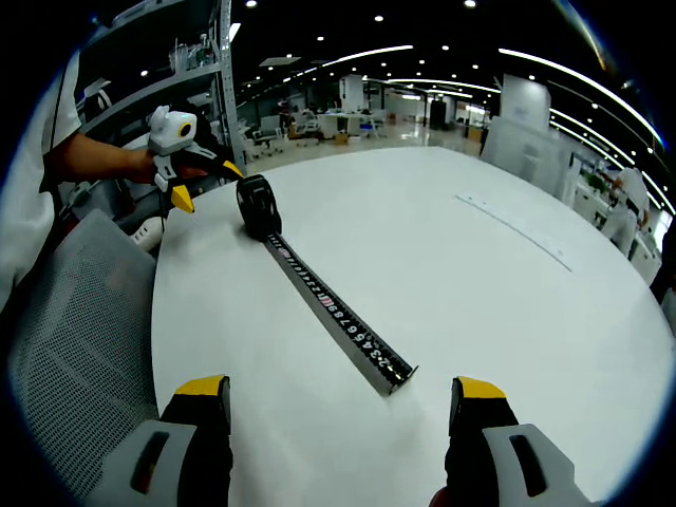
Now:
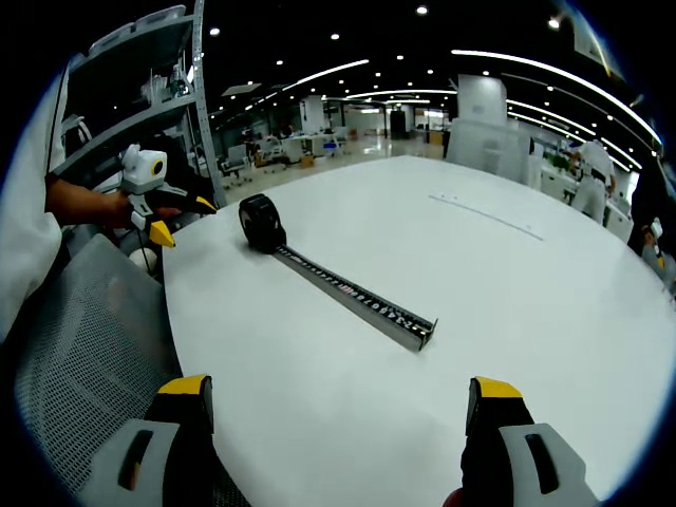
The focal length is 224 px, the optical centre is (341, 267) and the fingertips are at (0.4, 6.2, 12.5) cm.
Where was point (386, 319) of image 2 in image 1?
[359, 350]
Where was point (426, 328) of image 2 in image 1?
[404, 371]
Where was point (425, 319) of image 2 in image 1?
[404, 361]
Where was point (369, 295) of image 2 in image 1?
[349, 313]
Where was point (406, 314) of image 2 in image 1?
[384, 348]
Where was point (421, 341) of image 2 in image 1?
[393, 387]
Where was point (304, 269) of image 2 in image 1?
[289, 267]
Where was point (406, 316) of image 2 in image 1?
[383, 350]
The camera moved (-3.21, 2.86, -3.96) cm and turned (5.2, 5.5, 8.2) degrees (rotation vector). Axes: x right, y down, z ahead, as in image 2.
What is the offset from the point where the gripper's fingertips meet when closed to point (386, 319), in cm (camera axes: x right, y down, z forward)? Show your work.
In image 1: (359, 350)
Lens distortion: small
Without the rotation = (359, 350) rotated by (-5.2, -5.5, -8.2) degrees = (351, 371)
Parallax in y = 371 - 319 = 52 px
Pixels from centre = 371 - 267 = 104 px
Depth = (focal length · move down - pixels from centre · move ahead) / parallax = (224 · 2.86 - 104 · (-3.96)) / 52 = (640.64 - (-411.84)) / 52 = 1052.48 / 52 = 20.2 cm
Right of the camera = (x - centre x) · depth / focal length = (386 - 341) · 20.2 / 224 = 4.1 cm
Down from the camera = (y - centre y) · depth / focal length = (319 - 267) · 20.2 / 224 = 4.7 cm
From the fingertips = (right, down, depth) - fingertips = (4.1, 4.7, 20.2) - (0.4, 6.2, 12.5) = (3.7, -1.5, 7.7) cm
Is that point where the fingertips would close? no
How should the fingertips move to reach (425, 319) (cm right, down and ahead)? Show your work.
In image 1: (404, 361)
Lens distortion: small
Without the rotation = (404, 361) rotated by (-5.2, -5.5, -8.2) degrees = (398, 374)
Parallax in y = 374 - 319 = 55 px
Pixels from centre = 374 - 267 = 107 px
Depth = (focal length · move down - pixels from centre · move ahead) / parallax = (224 · 2.86 - 107 · (-3.96)) / 55 = (640.64 - (-423.72)) / 55 = 1064.36 / 55 = 19.4 cm
Right of the camera ≈ 7.7 cm
Down from the camera ≈ 4.8 cm
From the fingertips = (right, down, depth) - fingertips = (7.7, 4.8, 19.4) - (0.4, 6.2, 12.5) = (7.3, -1.4, 6.9) cm
Is that point where the fingertips would close? no
